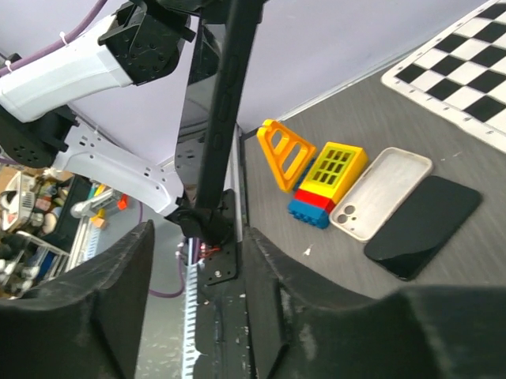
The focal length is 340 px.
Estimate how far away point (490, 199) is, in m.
0.41
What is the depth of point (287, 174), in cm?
59.0
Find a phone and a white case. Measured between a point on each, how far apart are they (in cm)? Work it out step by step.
Phone: pixel (442, 201), depth ≈ 43.9 cm
White case: pixel (398, 170), depth ≈ 50.4 cm
Offset in the image plane ≈ 4.9 cm
Depth offset = 50.4 − 43.9 = 6.5 cm
Total distance = √(offset in the image plane² + depth offset²) = √(4.9² + 6.5²) = 8.1 cm
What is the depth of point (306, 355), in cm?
5.9
